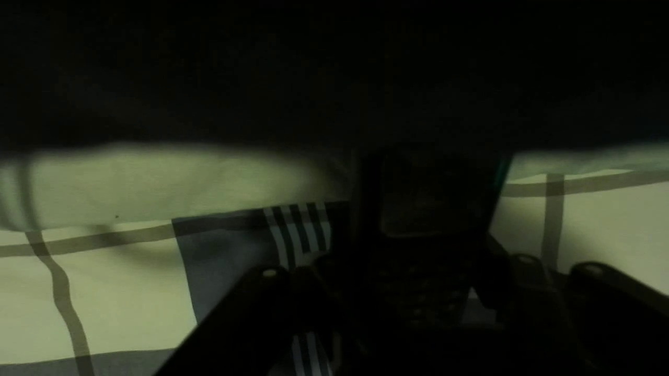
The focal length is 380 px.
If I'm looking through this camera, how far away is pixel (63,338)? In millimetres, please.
259 millimetres
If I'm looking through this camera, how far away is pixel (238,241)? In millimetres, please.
240 millimetres
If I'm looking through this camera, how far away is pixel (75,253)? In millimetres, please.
242 millimetres
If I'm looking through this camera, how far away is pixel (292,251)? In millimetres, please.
240 millimetres
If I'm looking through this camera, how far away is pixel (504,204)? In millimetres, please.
224 millimetres
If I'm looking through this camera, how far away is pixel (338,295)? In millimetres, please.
100 millimetres
